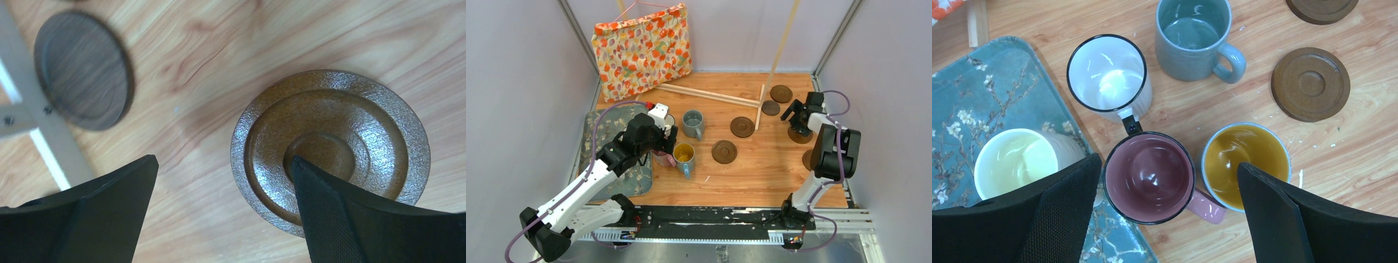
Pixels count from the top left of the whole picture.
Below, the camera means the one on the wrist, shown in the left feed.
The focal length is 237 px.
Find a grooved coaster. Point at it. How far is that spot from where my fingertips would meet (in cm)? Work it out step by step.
Where the fingertips would meet: pixel (221, 161), depth: about 14.9 cm
Grooved coaster: pixel (329, 148), depth: about 13.5 cm
Ahead = object depth - fingertip depth = 13.5 - 14.9 = -1.4 cm
Right of the fingertips: about 6.3 cm
Down from the fingertips: about -0.9 cm
Total distance = sqrt(ahead^2 + right^2 + down^2) = sqrt((-1.4)^2 + 6.3^2 + (-0.9)^2) = 6.5 cm
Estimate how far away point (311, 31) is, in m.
0.13
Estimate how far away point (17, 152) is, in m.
0.24
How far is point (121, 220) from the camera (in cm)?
10.4
